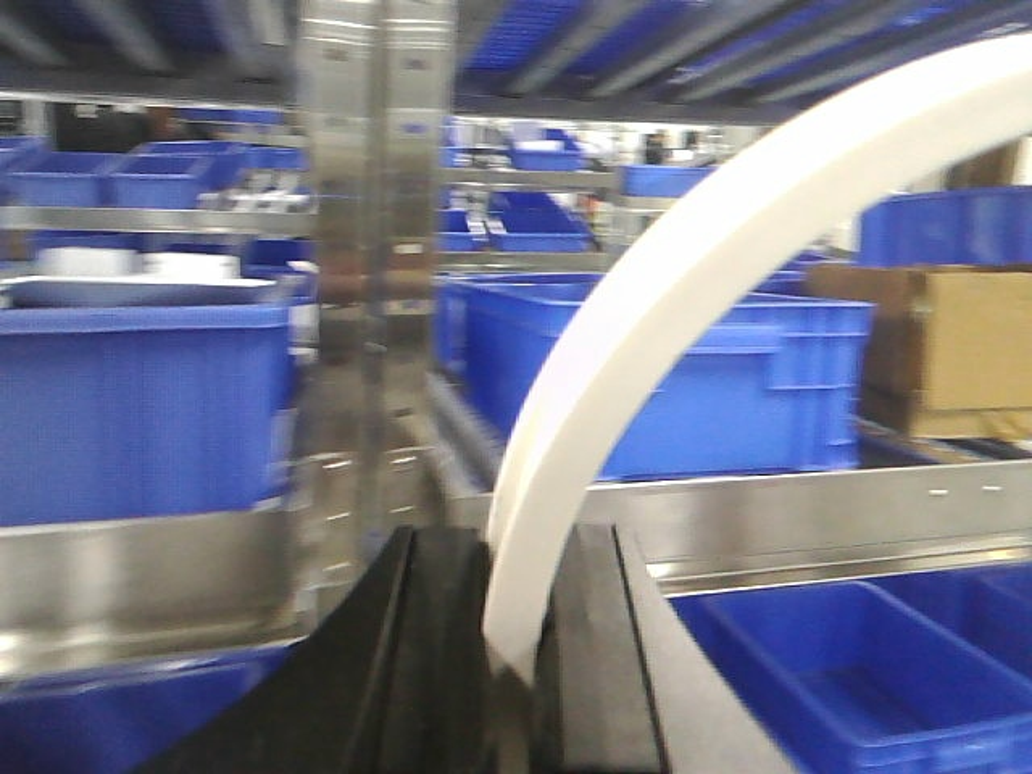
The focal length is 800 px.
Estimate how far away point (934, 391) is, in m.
0.867
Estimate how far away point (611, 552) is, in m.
0.103
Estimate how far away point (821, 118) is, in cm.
8.1
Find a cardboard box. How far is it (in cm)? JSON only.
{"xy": [947, 363], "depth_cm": 86.6}
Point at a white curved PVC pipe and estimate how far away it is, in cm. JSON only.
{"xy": [955, 104], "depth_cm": 7.8}
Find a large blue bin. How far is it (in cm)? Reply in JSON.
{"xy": [758, 399], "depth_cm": 72.8}
